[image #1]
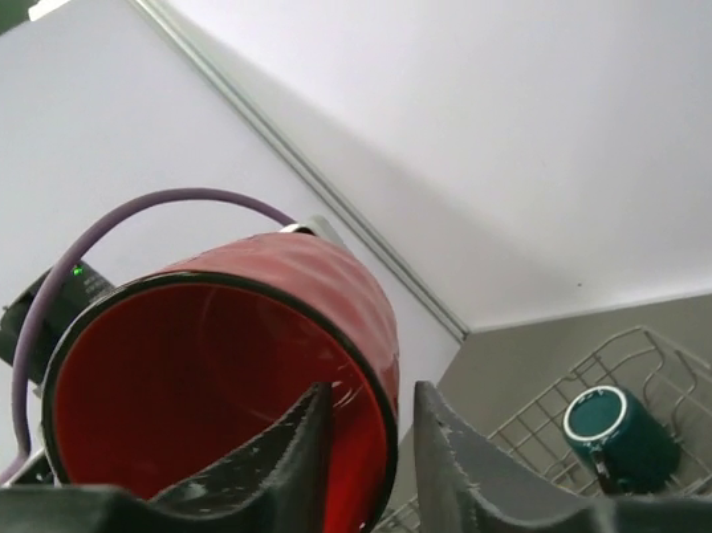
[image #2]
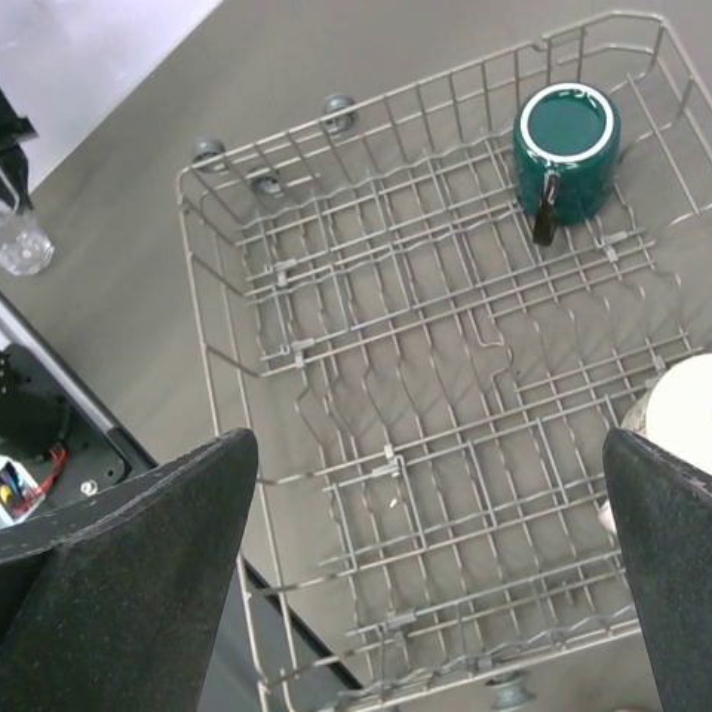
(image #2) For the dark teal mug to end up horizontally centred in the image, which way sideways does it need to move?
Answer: left
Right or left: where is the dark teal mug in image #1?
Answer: right
